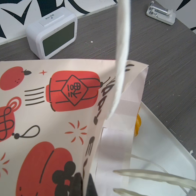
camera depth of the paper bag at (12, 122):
15 centimetres
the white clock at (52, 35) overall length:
14 centimetres
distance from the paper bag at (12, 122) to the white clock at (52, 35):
25 centimetres
